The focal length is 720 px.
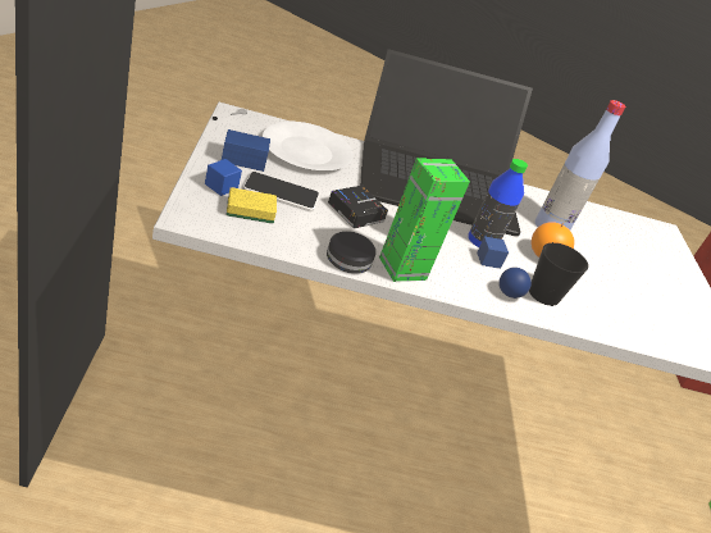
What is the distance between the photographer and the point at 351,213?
1371 mm

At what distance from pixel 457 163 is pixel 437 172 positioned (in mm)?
517

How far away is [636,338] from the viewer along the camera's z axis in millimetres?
1348

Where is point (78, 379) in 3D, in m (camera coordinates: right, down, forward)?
(-0.755, 0.310, 1.928)

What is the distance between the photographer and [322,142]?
1.598 meters

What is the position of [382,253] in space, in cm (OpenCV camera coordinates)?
(4.9, -2.5, 131.2)

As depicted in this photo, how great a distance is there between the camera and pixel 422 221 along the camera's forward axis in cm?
120.3

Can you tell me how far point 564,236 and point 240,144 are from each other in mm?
662

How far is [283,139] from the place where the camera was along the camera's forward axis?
1564 millimetres

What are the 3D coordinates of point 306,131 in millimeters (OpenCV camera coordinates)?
(-110, -306, 1608)

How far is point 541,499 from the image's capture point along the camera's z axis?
2112 millimetres

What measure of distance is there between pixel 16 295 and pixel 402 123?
51.75 inches

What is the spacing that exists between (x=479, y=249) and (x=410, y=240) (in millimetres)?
243

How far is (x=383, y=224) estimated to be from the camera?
1.415m

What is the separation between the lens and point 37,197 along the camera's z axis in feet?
4.033

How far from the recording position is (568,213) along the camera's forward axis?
4.986 ft

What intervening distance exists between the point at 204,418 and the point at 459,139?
1.028m

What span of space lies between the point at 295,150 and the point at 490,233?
45.1 centimetres
